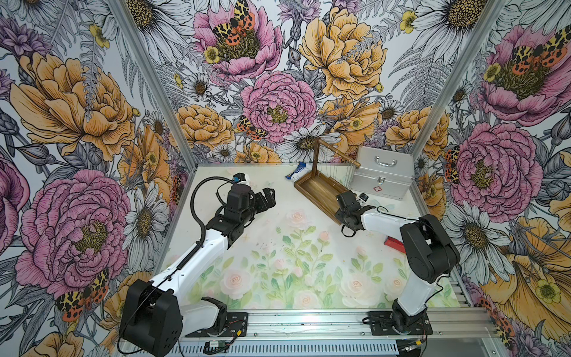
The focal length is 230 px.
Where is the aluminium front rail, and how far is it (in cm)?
(274, 324), 76.9 cm
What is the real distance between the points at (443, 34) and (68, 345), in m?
1.475
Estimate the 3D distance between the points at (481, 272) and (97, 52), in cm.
142.9
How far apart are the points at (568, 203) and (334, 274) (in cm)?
67.3
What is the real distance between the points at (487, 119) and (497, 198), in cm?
27.2
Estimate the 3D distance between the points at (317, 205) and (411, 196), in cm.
47.1
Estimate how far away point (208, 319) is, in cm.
61.1
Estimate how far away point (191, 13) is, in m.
0.757
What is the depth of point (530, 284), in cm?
64.0
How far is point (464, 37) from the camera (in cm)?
81.4
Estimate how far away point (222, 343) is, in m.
0.719
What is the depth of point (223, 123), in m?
1.087
